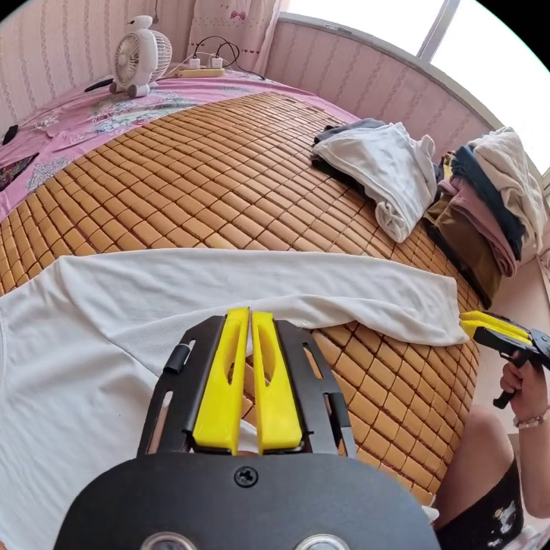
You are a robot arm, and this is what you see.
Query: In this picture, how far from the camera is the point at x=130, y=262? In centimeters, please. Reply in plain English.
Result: The distance between the lens and the point at x=130, y=262 is 19.0cm.
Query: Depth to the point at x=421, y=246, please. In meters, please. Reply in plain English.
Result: The estimated depth of the point at x=421, y=246 from the camera is 0.323m.
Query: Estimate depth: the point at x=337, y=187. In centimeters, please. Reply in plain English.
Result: The distance from the camera to the point at x=337, y=187 is 33.3cm.
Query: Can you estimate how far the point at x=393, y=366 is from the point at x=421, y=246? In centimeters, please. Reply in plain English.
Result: Straight-line distance, the point at x=421, y=246 to the point at x=393, y=366: 22.7cm.
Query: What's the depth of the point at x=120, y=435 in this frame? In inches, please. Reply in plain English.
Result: Looking through the camera, the point at x=120, y=435 is about 4.5in away.
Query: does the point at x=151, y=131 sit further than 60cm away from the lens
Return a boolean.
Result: False
